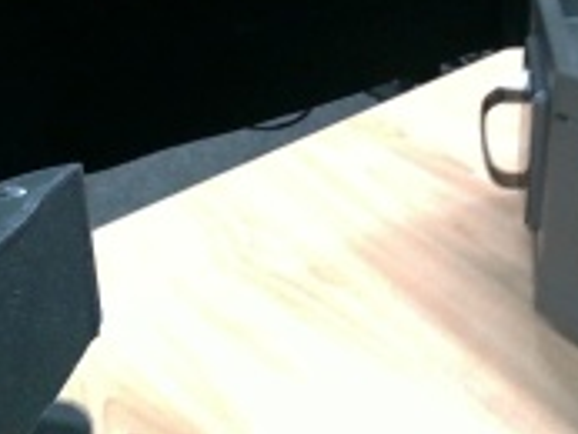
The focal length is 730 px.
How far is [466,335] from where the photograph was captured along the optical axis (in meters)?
0.359

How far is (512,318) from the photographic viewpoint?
0.363 m

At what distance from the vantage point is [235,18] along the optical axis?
1.266m

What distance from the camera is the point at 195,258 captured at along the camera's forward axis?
1.425ft

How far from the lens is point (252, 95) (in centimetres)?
138.5

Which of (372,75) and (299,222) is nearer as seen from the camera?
(299,222)

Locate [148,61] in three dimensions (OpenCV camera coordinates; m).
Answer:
(-0.234, -0.265, 1.243)

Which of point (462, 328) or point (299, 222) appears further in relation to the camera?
point (299, 222)

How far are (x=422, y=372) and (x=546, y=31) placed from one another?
6.56 inches

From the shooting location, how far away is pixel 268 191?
481 millimetres

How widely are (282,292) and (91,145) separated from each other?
3.174ft

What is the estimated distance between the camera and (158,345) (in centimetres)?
38.3

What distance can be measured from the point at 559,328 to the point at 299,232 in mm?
163

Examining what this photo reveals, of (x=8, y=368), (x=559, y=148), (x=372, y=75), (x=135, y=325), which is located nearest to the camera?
(x=8, y=368)

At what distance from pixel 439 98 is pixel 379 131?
2.59 inches

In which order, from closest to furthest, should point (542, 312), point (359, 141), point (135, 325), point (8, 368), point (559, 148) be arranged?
point (8, 368)
point (559, 148)
point (542, 312)
point (135, 325)
point (359, 141)

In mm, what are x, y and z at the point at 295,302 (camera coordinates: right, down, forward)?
(5, 44, 394)

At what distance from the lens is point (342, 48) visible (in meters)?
1.396

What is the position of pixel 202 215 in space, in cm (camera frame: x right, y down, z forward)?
(-5.3, -0.2, 46.8)

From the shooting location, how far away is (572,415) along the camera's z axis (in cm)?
31.2

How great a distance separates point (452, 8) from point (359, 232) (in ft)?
3.691

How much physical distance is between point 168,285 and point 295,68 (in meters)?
1.021

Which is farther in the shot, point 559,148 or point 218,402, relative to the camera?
point 218,402
